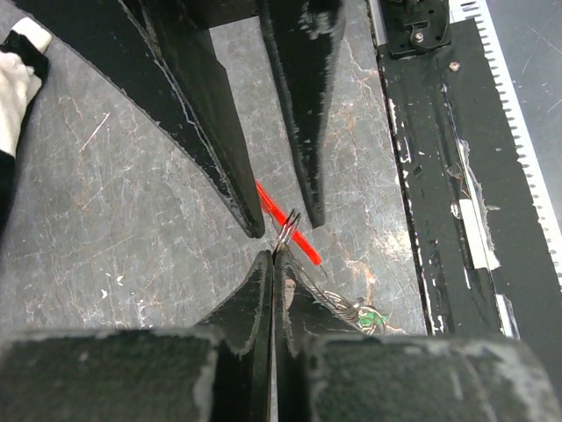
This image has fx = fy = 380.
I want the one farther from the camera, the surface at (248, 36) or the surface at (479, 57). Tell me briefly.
The surface at (248, 36) is further away.

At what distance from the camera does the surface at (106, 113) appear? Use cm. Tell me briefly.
It's 53.2 centimetres away.

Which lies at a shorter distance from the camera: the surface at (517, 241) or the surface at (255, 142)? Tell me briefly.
The surface at (517, 241) sits closer.

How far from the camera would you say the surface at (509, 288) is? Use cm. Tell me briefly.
That's 34.0 centimetres.

